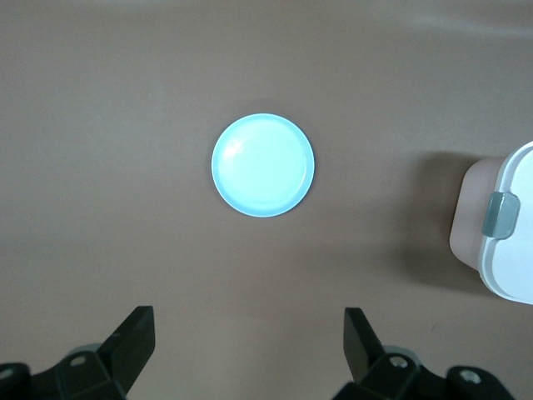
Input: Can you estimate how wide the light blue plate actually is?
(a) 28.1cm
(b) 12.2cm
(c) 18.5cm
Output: (c)
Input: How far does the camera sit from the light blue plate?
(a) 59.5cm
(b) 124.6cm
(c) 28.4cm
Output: (a)
